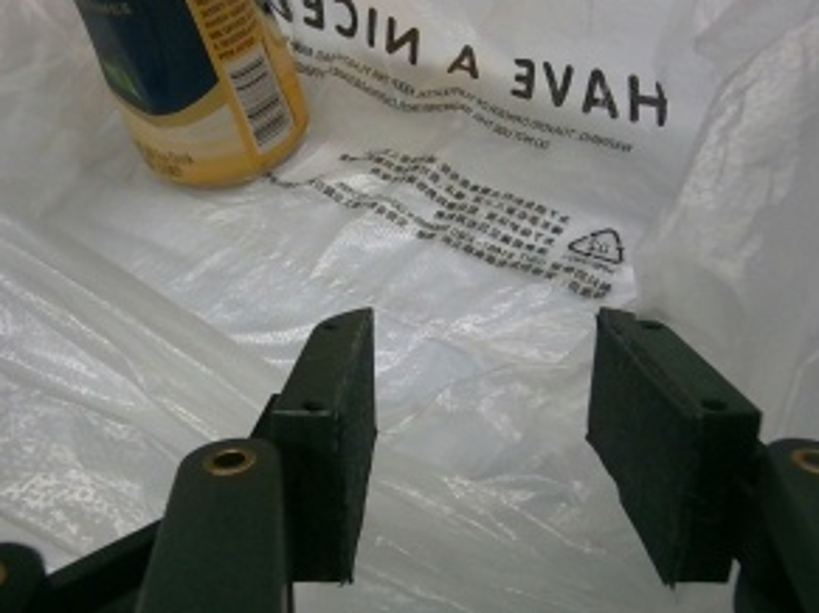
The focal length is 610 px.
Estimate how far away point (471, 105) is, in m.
0.214
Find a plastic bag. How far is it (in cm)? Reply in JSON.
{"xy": [519, 111], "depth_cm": 21.0}
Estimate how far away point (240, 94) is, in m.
0.190
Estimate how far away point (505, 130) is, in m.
0.207
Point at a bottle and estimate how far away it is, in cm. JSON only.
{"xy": [195, 57], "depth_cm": 17.7}
